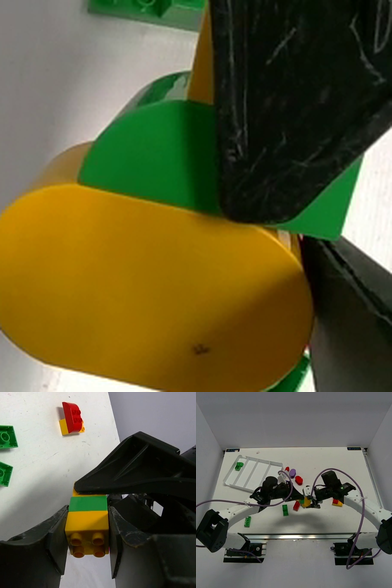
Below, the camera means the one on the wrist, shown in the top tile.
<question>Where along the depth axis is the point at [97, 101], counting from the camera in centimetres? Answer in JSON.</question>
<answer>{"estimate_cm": 29.8}</answer>
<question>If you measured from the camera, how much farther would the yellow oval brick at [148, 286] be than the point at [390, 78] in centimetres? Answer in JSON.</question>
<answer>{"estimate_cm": 2.5}</answer>
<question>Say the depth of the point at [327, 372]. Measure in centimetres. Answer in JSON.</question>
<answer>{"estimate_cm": 12.4}</answer>
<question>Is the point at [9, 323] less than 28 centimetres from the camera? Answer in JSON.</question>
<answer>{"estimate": true}</answer>
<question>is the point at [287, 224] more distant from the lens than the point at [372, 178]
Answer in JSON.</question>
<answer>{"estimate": false}</answer>
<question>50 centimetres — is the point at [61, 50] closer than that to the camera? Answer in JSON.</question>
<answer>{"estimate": true}</answer>
